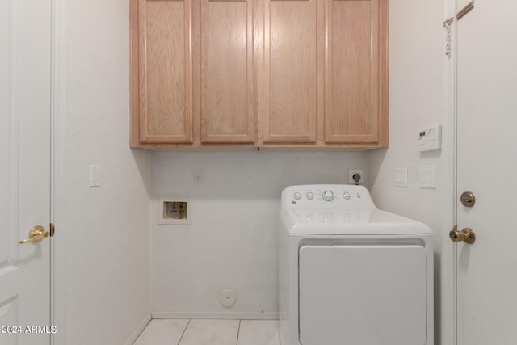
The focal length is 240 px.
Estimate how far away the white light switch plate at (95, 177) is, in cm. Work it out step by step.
Edge pixels: (94, 164), (94, 187)
Physical span ≈ 11.6 cm
Apparent span = 187 − 164 = 23 px
Distance = focal length × physical span ÷ apparent span = 240 × 11.6 ÷ 23 = 121.0 cm
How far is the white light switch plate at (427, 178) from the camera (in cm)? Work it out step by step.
Edge pixels: (427, 165), (427, 188)
Physical span ≈ 11.5 cm
Apparent span = 188 − 165 = 23 px
Distance = focal length × physical span ÷ apparent span = 240 × 11.5 ÷ 23 = 120.0 cm
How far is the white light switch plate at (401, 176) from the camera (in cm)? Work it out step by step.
Edge pixels: (401, 167), (401, 187)
Physical span ≈ 11.5 cm
Apparent span = 187 − 167 = 20 px
Distance = focal length × physical span ÷ apparent span = 240 × 11.5 ÷ 20 = 138.0 cm
